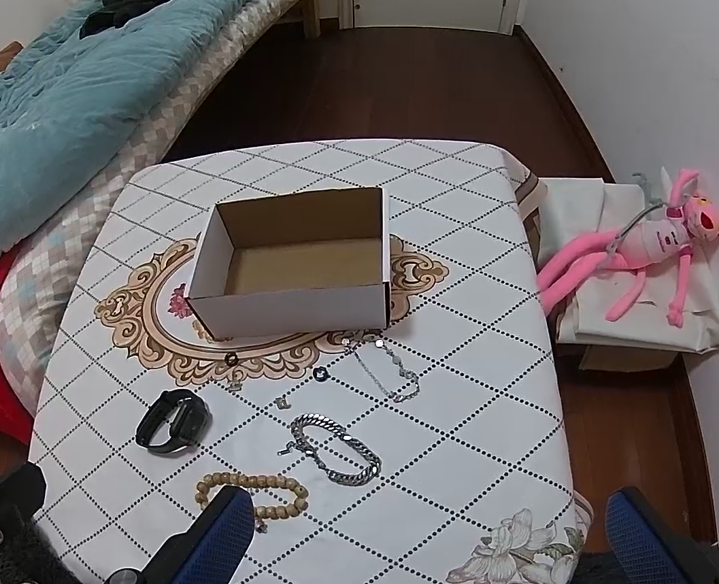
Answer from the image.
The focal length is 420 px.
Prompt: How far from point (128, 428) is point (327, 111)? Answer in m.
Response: ~1.35 m

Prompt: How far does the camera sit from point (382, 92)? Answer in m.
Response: ~1.51 m

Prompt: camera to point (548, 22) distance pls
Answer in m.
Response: ~1.46 m

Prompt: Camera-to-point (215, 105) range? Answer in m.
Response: ~1.58 m

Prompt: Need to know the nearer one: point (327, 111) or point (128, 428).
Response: point (128, 428)

